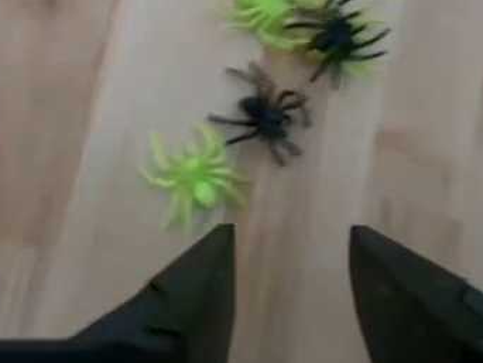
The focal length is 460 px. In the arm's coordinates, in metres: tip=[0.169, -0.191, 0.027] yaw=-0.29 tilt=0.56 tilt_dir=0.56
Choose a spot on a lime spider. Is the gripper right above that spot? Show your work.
Lime spider: pixel (195, 178)
Spot straight below the gripper: (245, 234)
Gap right in the picture ≈ -0.016 m
Gap up in the picture ≈ 0.016 m
Picture right, in the arm's axes = (cos(yaw), sin(yaw)) = (cos(-0.29), sin(-0.29)) = (0.958, -0.286)
Picture up, in the arm's axes = (-sin(yaw), cos(yaw)) = (0.286, 0.958)
Move = gap right · picture right + gap up · picture up = -0.016 · (0.958, -0.286) + 0.016 · (0.286, 0.958) = (-0.011, 0.020) m
Goal = tip + move = (0.169, -0.191) + (-0.011, 0.020) = (0.158, -0.171) m
Length of the move = √((-0.011)² + 0.020²) = 0.023 m
Lined up (within 0.02 m)? 0.023 ≥ 0.02, so no
